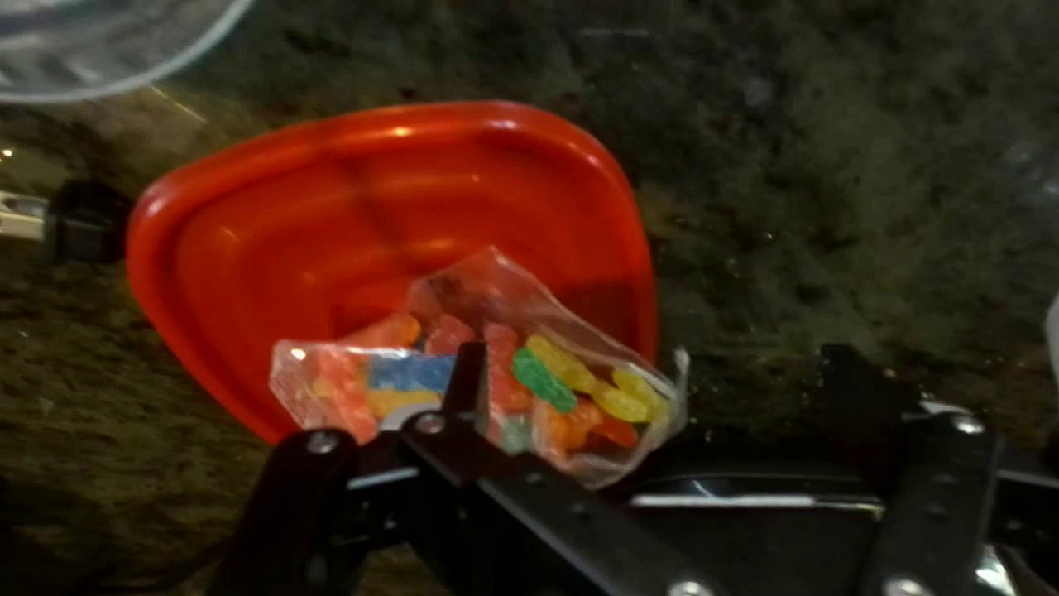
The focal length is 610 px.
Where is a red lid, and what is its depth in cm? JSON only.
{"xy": [396, 199], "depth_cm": 17.6}
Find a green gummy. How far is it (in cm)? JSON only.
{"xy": [543, 382], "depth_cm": 19.2}
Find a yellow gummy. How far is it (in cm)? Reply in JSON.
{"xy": [621, 404], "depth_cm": 19.7}
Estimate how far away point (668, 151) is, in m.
0.173
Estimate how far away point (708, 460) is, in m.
0.250
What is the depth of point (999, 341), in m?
0.224
